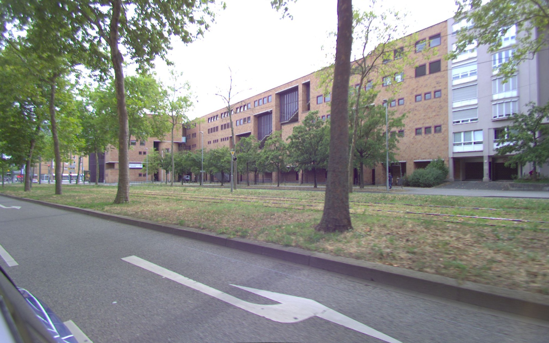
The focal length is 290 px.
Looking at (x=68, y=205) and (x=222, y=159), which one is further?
(x=222, y=159)

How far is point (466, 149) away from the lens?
3407 cm

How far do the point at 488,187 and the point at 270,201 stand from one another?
1002 inches

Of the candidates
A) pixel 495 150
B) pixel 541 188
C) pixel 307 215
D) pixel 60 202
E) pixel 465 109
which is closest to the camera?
pixel 307 215

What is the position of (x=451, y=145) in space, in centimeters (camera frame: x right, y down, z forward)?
(2237, -295, 3525)

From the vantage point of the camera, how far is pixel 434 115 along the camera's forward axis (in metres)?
36.7

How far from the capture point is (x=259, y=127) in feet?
227

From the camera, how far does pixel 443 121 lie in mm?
35782

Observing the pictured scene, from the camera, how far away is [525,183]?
82.8ft

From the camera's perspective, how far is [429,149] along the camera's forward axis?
37.1 meters

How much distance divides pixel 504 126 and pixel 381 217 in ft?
88.6

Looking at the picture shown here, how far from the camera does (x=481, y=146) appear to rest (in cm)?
3287

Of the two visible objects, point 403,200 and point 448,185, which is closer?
point 403,200

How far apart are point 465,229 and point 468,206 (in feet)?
22.6

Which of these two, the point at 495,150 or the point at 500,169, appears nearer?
the point at 495,150

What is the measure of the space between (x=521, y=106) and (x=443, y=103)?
772 cm

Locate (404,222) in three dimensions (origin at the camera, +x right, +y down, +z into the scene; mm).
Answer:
(3345, 1253, 7093)

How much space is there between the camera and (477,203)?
12563 millimetres

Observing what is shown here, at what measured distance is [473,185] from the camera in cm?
3097

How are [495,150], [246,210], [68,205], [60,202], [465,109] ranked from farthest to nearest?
[465,109]
[495,150]
[60,202]
[68,205]
[246,210]

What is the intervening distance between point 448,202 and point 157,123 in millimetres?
31716

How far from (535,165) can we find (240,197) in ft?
101

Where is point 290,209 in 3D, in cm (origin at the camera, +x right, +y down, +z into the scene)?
(81, 151, 1131)
